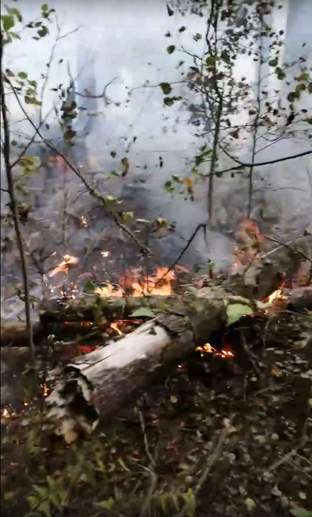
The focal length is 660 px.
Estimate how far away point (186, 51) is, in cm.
323.4
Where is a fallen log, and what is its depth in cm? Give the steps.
Pixel: (130, 364)
Edge pixels: (48, 421), (222, 297)
Apparent size = √((222 − 48)² + (421 − 297)²) = 214 px
Real size ≈ 103.5 cm
Distance = focal length × real size ÷ apparent size = 660 × 103.5 ÷ 214 = 319.2 cm
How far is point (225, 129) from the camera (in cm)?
332.7
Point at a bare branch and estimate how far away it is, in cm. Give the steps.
Pixel: (80, 176)
Edge pixels: (5, 77), (145, 252)
Apparent size = √((145 − 5)² + (252 − 77)²) = 224 px
Real size ≈ 110.2 cm
Distance = focal length × real size ÷ apparent size = 660 × 110.2 ÷ 224 = 324.7 cm
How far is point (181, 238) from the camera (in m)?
3.376
